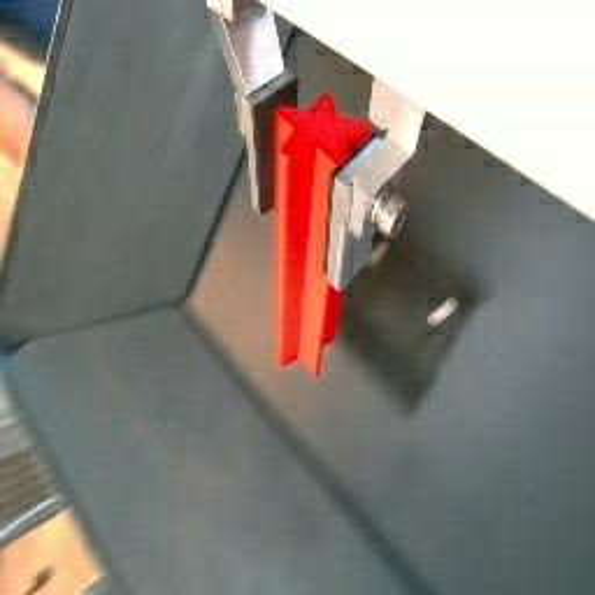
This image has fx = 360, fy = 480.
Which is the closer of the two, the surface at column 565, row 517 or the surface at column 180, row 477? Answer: surface at column 565, row 517
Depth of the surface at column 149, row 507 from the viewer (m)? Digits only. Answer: 0.394
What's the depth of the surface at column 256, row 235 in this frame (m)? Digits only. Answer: 0.443
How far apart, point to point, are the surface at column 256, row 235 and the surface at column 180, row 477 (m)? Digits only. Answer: 0.228
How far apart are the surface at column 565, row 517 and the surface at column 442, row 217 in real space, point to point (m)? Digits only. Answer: 0.227
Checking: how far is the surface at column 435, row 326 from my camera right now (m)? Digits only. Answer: 0.351
